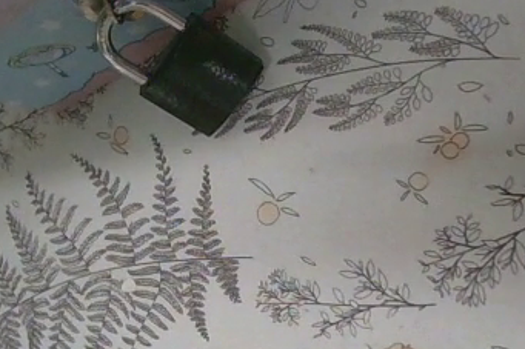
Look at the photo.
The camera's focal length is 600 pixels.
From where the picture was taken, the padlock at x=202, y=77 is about 19 cm away.
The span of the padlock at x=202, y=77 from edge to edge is 3 cm.
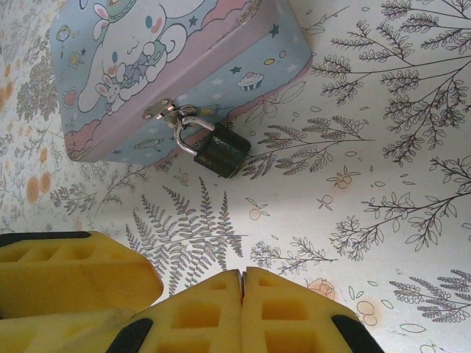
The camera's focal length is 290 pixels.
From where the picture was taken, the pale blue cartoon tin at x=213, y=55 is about 14 cm away.
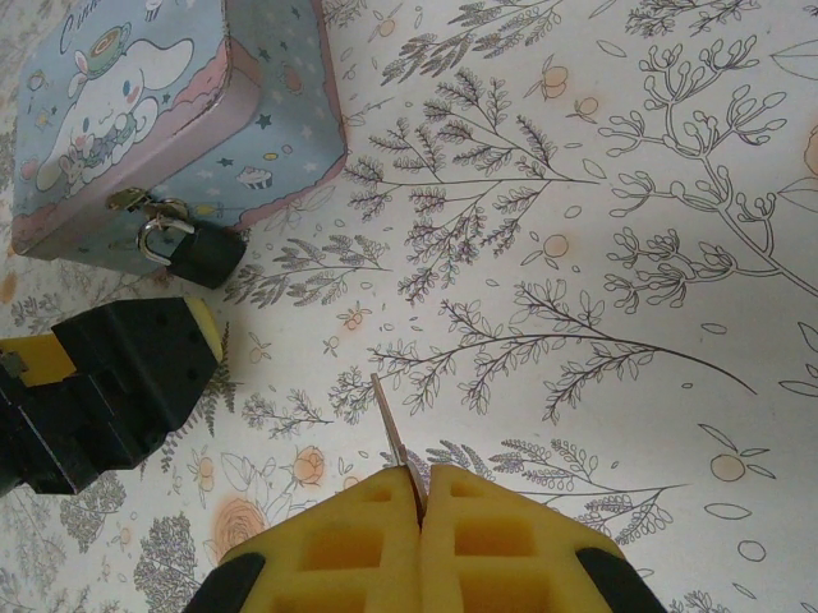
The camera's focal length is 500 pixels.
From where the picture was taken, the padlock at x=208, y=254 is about 25 cm away.
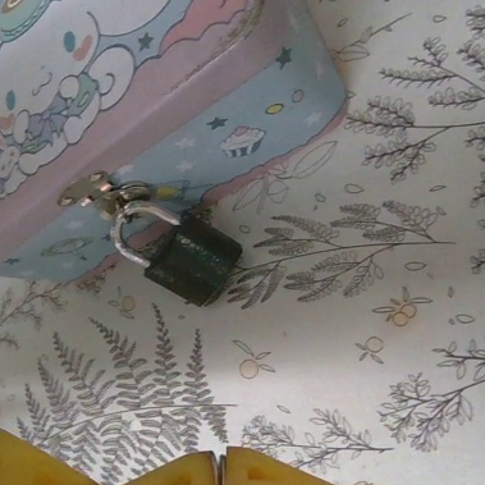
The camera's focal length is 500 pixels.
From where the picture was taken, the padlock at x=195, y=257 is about 20 cm away.
